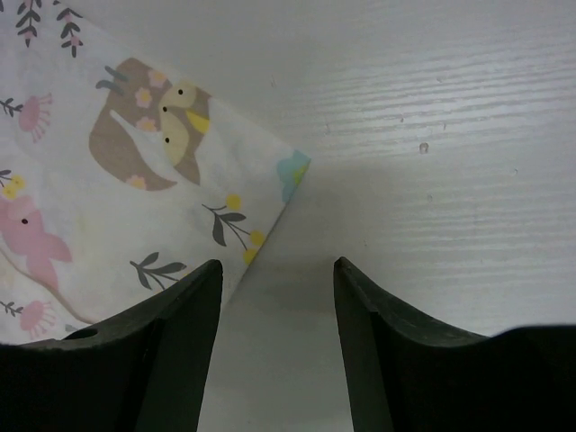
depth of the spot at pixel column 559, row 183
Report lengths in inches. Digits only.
5.2
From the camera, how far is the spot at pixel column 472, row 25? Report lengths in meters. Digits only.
0.131
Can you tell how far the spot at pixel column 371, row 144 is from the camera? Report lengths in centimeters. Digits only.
14.4
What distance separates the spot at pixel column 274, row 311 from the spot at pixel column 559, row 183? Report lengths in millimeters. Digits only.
126
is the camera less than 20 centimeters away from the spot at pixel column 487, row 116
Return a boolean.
True
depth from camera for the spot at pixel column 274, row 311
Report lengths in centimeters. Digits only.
16.2
